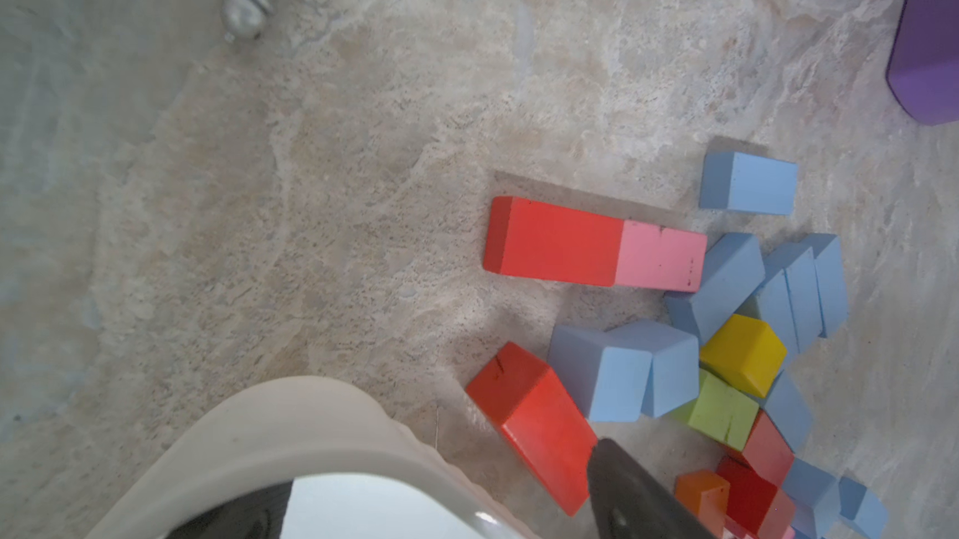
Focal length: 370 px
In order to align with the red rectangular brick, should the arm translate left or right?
Right.
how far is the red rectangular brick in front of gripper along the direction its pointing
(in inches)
1.2 inches.
